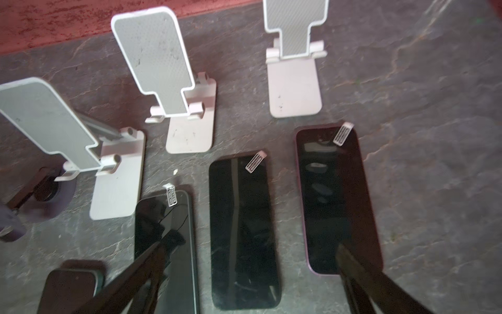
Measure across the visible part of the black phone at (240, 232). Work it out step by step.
Real size ~ 7.0 cm
Edge pixels: (210, 234), (273, 230)
Size in the image = sqrt((273 - 210)**2 + (234 - 230)**2) = 63 px
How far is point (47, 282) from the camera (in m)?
0.209
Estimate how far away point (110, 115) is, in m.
0.287
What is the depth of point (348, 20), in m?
0.272
